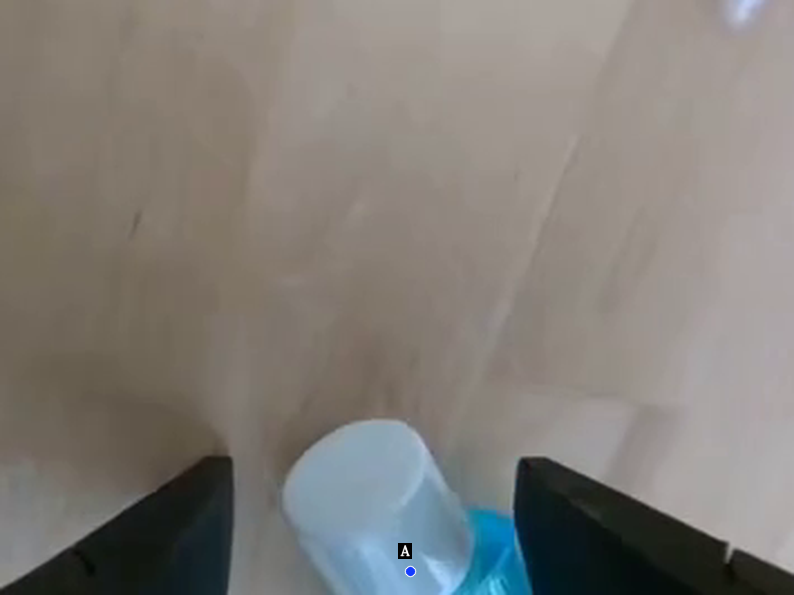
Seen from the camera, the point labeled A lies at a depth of 10.1 centimetres.
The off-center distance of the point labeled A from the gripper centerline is 0.5 centimetres right.
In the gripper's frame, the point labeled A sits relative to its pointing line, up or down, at 0.7 centimetres down.
